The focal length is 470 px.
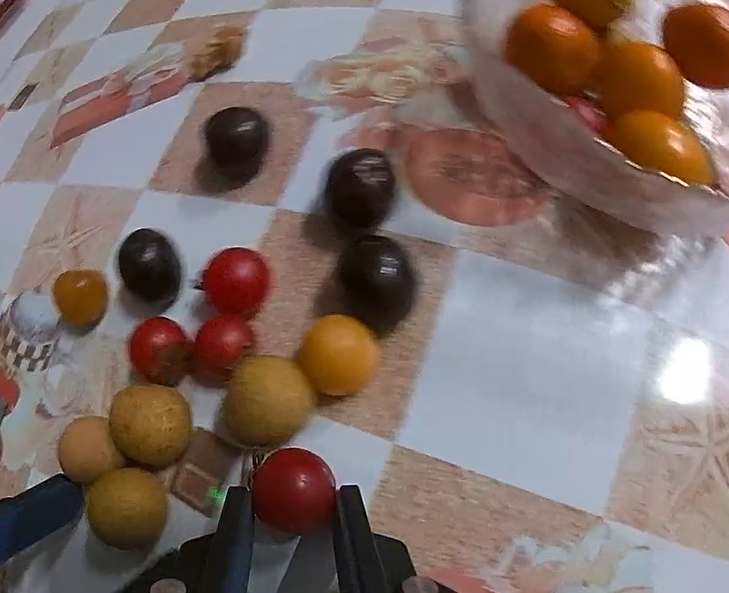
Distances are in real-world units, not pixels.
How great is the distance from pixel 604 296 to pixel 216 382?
0.420 feet

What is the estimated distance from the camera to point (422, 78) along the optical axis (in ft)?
0.582

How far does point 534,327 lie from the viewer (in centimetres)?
13.4

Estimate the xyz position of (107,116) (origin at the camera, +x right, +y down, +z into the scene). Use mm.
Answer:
(-132, -105, 211)

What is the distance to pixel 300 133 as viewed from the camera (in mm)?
177

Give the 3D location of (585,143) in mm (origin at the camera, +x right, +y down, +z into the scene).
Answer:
(54, -39, 100)

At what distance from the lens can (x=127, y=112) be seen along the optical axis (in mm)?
207

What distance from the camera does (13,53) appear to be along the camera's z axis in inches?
49.49

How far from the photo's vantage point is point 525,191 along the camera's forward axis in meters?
0.151

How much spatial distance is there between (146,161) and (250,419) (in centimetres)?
13.8

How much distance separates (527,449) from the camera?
0.121 metres

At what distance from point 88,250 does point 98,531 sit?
12.2cm

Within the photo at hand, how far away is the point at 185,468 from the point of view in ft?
0.440

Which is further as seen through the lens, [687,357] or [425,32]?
[425,32]

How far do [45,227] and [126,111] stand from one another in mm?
74

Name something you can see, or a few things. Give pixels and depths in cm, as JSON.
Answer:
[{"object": "checkered counter", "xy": [528, 361], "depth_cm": 13.0}, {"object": "red cherry tomato", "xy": [293, 491], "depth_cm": 10.7}]

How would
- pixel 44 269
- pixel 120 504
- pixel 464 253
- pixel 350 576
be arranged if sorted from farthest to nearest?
pixel 44 269
pixel 464 253
pixel 120 504
pixel 350 576

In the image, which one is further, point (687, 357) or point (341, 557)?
point (687, 357)
